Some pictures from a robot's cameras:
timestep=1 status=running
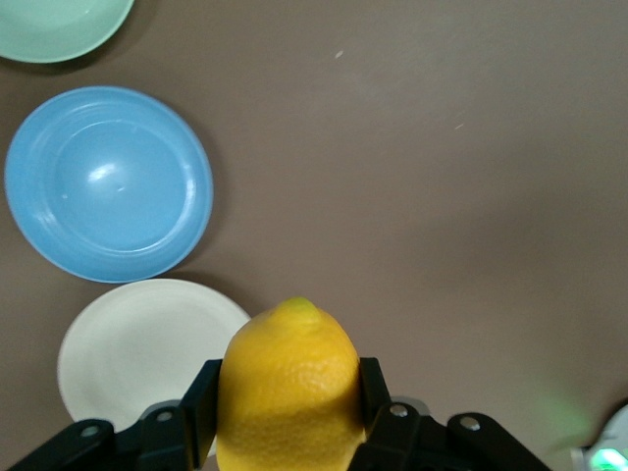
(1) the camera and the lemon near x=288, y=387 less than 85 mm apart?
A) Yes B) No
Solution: B) No
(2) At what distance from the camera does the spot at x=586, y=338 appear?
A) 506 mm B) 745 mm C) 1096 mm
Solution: A) 506 mm
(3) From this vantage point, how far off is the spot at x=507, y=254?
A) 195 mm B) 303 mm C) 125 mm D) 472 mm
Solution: D) 472 mm
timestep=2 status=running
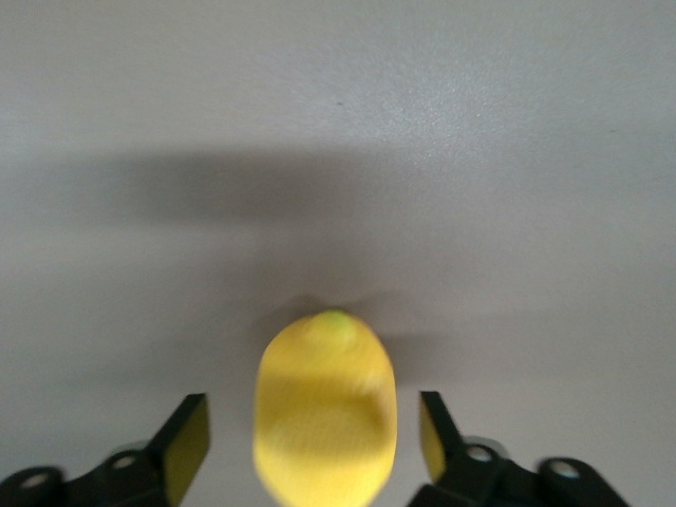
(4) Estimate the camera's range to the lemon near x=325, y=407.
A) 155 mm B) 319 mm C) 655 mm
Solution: A) 155 mm
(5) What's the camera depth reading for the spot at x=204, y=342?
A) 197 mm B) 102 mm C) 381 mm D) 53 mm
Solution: A) 197 mm
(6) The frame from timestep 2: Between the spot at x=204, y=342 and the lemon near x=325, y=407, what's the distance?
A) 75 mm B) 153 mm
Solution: A) 75 mm
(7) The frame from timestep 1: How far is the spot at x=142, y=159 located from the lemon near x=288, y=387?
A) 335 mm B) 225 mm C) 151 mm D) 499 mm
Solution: A) 335 mm
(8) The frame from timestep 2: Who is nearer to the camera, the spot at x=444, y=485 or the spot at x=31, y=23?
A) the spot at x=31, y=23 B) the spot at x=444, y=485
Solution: B) the spot at x=444, y=485
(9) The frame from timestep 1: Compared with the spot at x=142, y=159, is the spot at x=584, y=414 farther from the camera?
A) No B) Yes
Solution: B) Yes
